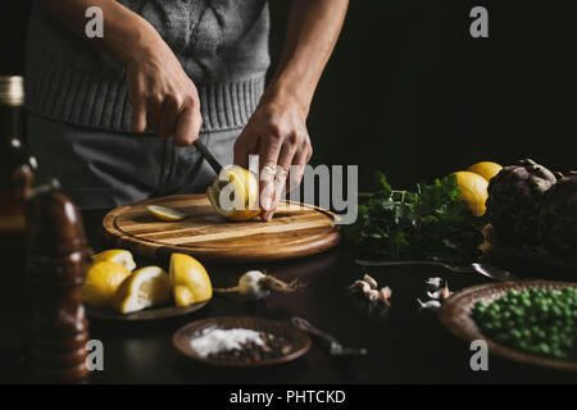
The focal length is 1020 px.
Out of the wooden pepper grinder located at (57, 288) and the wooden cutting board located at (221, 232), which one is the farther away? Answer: the wooden cutting board
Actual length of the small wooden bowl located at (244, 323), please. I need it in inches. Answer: 5.3 inches
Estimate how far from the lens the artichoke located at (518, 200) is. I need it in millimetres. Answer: 1336 millimetres
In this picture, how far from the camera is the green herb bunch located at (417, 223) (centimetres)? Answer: 136.0 centimetres
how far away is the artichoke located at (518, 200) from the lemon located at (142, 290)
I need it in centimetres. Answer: 52.7 centimetres
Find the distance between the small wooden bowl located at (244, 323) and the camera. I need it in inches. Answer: 40.7 inches
